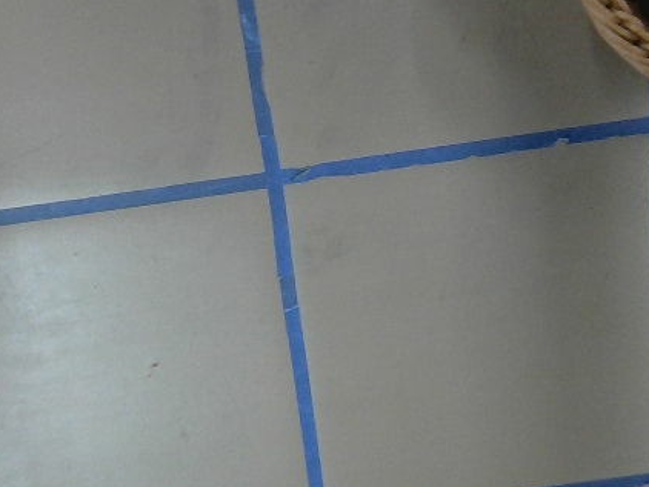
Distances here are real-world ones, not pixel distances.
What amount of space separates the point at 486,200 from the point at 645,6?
0.441 feet

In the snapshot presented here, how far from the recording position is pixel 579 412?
485 mm

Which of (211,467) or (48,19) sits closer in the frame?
(48,19)

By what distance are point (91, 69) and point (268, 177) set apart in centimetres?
12.2

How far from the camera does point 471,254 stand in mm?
456

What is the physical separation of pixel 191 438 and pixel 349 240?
16.8cm

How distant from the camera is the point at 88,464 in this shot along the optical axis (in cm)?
46.2

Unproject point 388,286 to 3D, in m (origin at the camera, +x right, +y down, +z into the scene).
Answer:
(0.040, 0.027, 0.456)

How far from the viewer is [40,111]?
0.41 metres

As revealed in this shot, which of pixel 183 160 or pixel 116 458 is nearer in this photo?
pixel 183 160

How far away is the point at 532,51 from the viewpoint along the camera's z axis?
1.427 ft

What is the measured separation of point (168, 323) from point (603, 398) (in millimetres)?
289

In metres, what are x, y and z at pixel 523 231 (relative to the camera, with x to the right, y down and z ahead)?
(0.123, -0.007, 0.456)

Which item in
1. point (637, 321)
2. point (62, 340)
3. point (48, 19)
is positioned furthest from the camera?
point (637, 321)

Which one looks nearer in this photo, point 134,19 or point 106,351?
point 134,19

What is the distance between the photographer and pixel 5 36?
0.41 m

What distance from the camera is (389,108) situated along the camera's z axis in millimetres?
434

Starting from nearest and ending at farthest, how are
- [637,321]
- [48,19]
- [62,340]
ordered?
[48,19]
[62,340]
[637,321]

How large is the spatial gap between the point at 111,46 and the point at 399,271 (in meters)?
0.22

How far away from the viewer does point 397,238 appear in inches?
17.72

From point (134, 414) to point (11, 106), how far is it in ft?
0.68

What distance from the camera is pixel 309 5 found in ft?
1.37

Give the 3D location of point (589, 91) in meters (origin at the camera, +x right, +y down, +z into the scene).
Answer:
(0.157, -0.091, 0.443)
